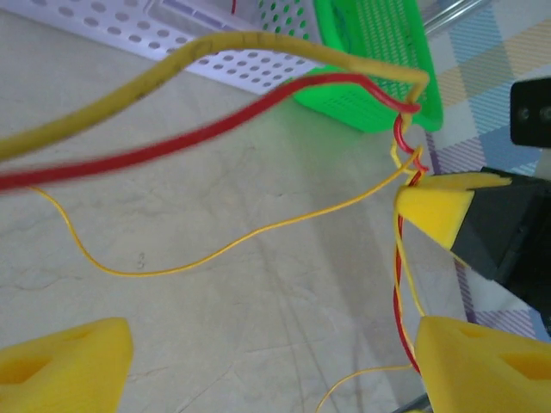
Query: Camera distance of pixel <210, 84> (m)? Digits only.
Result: 0.316
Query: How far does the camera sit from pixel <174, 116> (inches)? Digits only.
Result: 11.0
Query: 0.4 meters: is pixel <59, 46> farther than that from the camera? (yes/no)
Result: No.
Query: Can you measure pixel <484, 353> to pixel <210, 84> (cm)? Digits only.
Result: 30.4
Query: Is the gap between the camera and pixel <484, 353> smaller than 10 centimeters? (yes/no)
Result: Yes.
